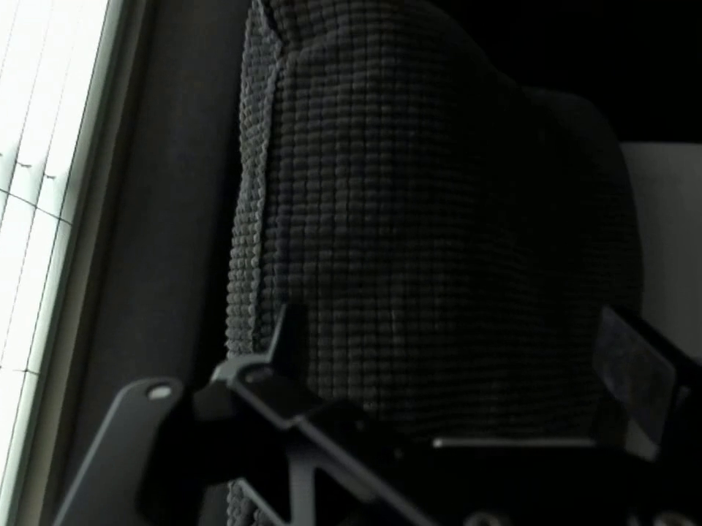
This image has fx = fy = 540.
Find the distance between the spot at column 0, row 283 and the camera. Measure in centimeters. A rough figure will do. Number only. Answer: 56
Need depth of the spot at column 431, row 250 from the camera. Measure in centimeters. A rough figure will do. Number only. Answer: 46
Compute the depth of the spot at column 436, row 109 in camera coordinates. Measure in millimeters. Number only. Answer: 474
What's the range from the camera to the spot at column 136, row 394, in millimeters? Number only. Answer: 106
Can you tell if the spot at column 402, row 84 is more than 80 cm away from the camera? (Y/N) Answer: N
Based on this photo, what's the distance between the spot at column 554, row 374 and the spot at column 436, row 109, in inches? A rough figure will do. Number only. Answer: 11
